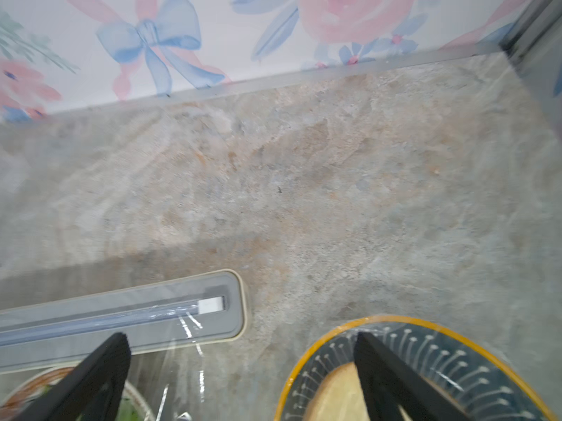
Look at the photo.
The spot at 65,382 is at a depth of 0.060 m.
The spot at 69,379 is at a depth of 0.061 m.
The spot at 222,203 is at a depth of 0.294 m.
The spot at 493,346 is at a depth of 0.244 m.
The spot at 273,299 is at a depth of 0.256 m.
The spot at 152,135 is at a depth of 0.333 m.
